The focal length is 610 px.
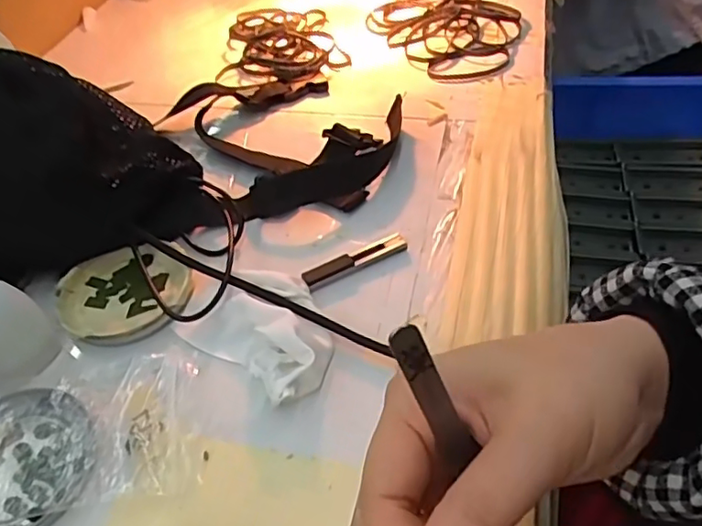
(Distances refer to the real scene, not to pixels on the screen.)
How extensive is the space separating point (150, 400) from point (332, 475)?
102 mm

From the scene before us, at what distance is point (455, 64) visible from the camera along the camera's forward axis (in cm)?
53.6

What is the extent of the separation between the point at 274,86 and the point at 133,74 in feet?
0.573

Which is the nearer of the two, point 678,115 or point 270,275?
point 270,275

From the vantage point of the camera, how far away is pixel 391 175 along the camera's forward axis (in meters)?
0.438

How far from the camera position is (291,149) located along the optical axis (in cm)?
46.2

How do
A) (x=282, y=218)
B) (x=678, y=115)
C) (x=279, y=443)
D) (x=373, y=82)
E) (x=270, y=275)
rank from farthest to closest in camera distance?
1. (x=678, y=115)
2. (x=373, y=82)
3. (x=282, y=218)
4. (x=270, y=275)
5. (x=279, y=443)

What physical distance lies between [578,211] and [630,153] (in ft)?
0.361

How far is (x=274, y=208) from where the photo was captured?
40.9cm

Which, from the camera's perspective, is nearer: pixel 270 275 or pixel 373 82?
pixel 270 275

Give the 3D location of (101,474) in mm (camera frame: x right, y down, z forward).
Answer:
(-116, 98, 283)

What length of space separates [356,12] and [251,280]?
15.46 inches

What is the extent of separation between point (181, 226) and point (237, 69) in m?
0.210

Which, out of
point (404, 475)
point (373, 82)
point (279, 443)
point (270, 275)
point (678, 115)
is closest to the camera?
point (404, 475)

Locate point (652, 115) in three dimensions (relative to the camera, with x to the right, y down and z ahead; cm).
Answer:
(33.5, -16.5, 67.6)

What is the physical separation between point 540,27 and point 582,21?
0.453 metres

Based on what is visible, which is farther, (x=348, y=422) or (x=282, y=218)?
(x=282, y=218)

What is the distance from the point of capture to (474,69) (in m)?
0.529

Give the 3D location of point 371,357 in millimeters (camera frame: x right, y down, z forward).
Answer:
(11, 51, 328)

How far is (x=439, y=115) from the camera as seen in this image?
1.581ft

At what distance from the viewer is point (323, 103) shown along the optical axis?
1.667 ft

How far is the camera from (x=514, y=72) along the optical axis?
0.515 metres

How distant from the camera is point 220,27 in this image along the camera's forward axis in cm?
63.3
